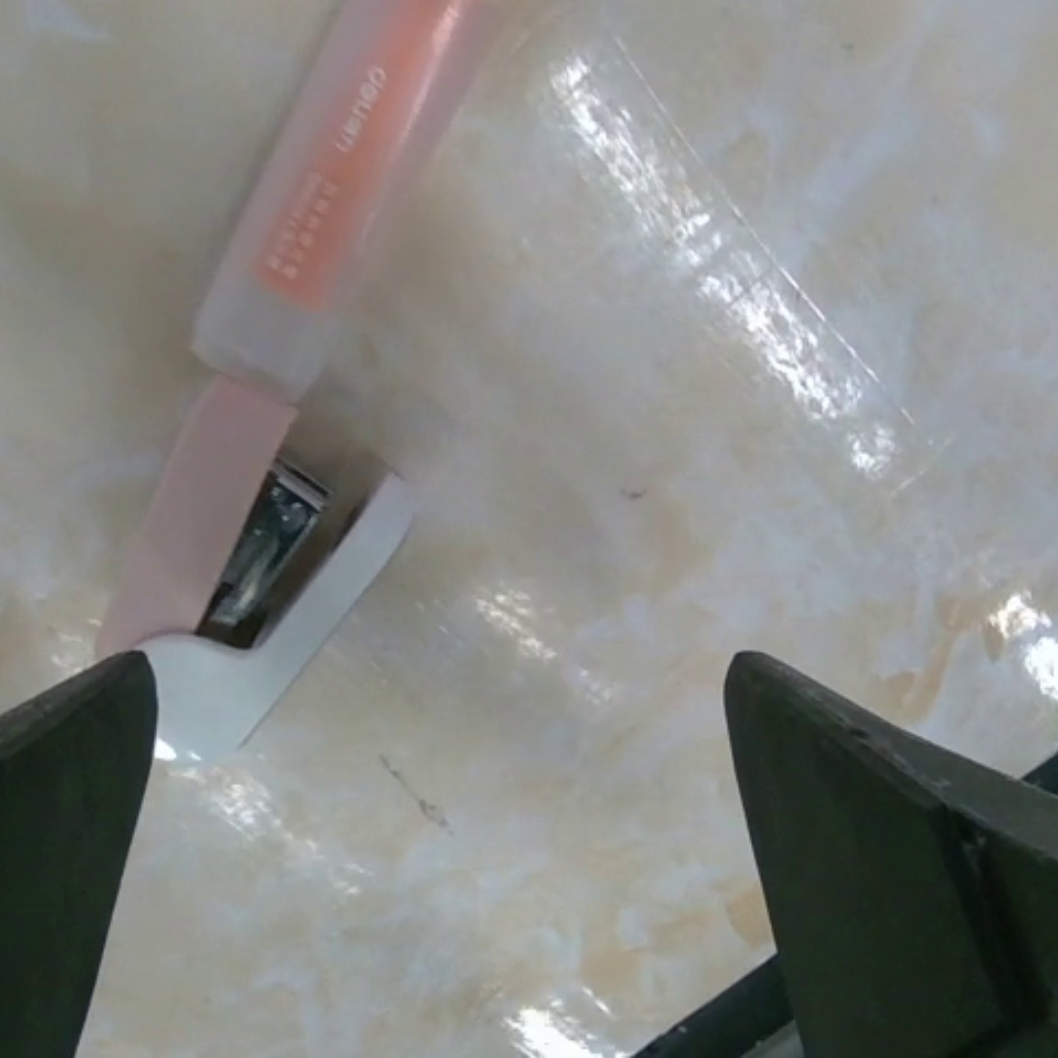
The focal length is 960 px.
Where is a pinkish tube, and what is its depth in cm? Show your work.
Pixel: (408, 45)
Edge pixels: (277, 146), (393, 204)
Apparent size = √((393 − 277)² + (204 − 146)²) = 130 px
True size ≈ 2.2 cm
Distance from the camera = focal length × true size / apparent size = 960 × 2.2 / 130 = 16.2 cm
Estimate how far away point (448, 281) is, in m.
0.173
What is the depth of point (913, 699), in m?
0.203
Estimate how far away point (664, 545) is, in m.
0.190
